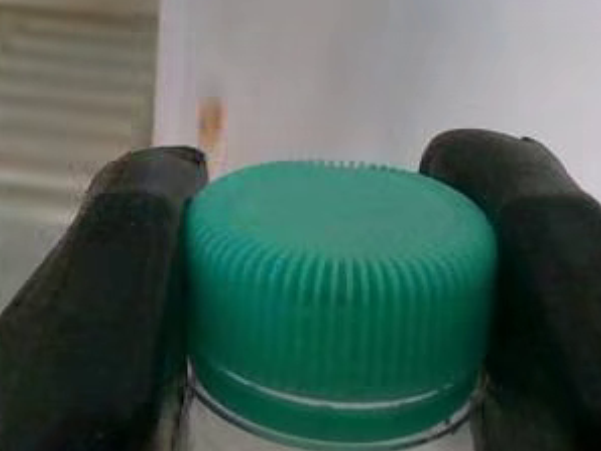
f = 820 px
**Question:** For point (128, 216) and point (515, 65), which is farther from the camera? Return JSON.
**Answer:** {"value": "point (515, 65)"}

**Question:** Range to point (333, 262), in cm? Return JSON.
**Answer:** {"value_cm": 7.0}

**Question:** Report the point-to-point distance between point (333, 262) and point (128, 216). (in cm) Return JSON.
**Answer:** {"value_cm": 2.0}

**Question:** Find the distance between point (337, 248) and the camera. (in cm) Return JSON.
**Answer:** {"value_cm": 7.2}

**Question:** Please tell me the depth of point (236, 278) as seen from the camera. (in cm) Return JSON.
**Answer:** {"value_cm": 7.1}

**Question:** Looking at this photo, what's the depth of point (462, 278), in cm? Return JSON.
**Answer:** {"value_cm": 7.1}

